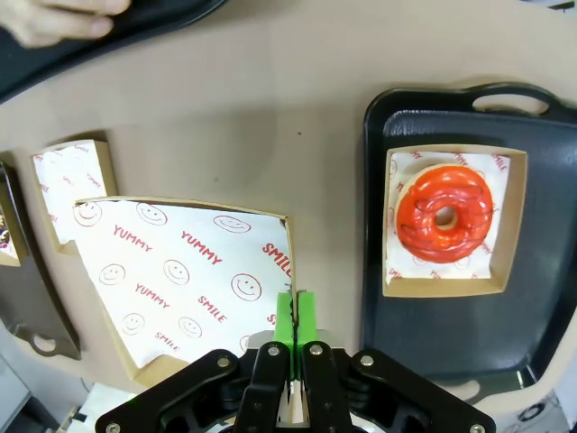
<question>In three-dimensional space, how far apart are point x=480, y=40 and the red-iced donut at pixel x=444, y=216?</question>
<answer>0.171 m</answer>
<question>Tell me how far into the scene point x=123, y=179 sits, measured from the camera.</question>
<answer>0.341 m</answer>
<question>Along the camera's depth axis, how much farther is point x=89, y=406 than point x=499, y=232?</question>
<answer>0.356 m</answer>
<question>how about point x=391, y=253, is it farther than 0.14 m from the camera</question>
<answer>yes</answer>
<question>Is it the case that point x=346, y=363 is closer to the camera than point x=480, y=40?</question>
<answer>yes</answer>
